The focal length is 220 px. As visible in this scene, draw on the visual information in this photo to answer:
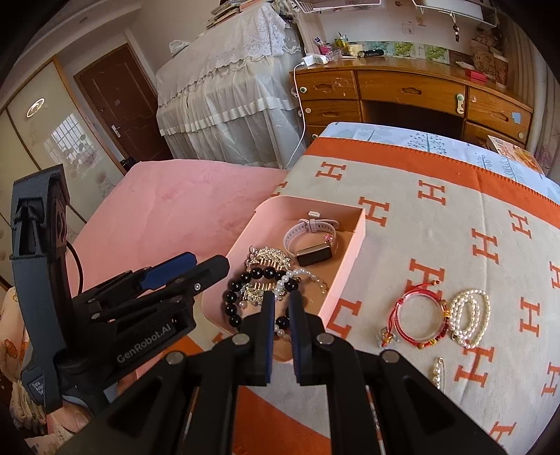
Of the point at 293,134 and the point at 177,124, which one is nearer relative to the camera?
the point at 293,134

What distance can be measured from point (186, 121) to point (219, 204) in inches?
49.80

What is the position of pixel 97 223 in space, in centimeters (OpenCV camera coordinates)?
(-123.2, -12.0, 104.2)

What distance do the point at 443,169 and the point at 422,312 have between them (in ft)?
0.828

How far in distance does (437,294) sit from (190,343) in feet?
0.981

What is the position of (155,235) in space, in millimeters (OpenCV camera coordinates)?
(-436, -22, 657)

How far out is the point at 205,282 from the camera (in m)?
0.141

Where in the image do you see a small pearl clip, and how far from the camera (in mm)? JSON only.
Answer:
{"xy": [438, 375], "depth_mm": 132}

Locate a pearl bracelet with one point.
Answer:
[469, 315]

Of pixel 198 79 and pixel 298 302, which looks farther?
pixel 198 79

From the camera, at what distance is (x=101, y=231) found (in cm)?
92.5

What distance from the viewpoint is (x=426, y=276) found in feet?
0.642

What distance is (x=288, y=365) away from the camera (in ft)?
0.630

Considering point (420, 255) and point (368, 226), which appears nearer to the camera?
point (420, 255)

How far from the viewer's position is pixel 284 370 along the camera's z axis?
0.190 meters

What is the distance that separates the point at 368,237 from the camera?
0.251 meters

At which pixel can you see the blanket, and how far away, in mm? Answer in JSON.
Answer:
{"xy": [438, 228], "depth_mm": 222}

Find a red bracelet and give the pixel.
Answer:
(420, 315)

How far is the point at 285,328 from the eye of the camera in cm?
21.0

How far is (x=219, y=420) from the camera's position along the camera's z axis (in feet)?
0.135

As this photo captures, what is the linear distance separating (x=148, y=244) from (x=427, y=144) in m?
0.838
